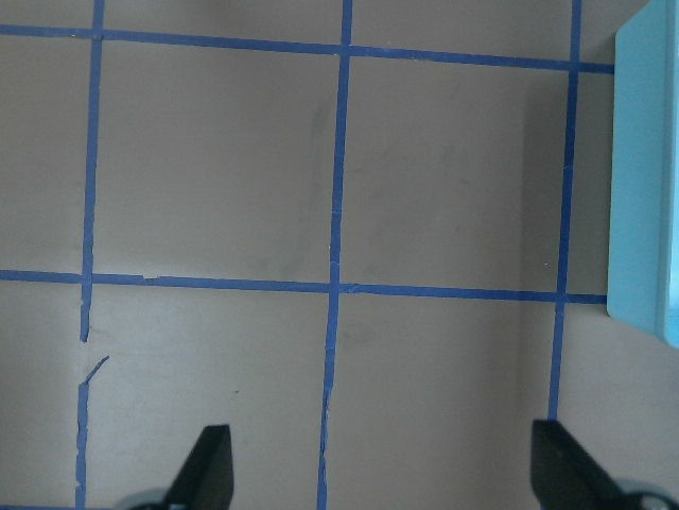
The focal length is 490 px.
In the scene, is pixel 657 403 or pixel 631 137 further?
pixel 657 403

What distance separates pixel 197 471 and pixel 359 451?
0.42 meters

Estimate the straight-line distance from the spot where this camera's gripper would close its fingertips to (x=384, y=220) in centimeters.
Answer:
35.6

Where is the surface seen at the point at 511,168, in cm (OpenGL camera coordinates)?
(17.5, 8.9, -50.6)

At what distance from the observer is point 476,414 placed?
51.5cm

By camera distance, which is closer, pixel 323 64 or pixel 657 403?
pixel 323 64

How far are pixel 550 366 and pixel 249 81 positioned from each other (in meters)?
0.42

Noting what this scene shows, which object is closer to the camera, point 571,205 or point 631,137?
point 631,137

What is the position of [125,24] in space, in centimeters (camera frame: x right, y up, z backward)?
(-21.1, 22.5, -48.1)

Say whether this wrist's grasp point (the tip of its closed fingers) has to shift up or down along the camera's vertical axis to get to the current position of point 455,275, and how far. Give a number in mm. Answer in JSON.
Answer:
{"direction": "up", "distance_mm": 36}

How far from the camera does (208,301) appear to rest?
19.54 inches

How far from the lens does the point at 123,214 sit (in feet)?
1.60

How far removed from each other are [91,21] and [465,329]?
1.580 ft

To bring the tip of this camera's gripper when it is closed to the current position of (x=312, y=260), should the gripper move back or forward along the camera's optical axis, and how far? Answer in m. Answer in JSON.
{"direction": "forward", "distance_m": 0.340}

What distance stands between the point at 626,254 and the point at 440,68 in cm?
25.7

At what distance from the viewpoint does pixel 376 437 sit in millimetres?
511

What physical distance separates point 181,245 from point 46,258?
0.438ft

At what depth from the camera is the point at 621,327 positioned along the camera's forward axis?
0.52m

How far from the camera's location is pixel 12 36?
1.562 ft

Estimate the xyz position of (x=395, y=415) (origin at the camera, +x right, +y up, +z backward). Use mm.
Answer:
(55, -166, -511)

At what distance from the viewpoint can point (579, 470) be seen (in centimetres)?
11.6

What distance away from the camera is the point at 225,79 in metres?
0.49

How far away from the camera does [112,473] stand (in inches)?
19.65

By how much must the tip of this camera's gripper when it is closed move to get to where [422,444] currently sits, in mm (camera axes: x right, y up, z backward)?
(73, -139, -353)

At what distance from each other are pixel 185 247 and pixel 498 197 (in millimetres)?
321
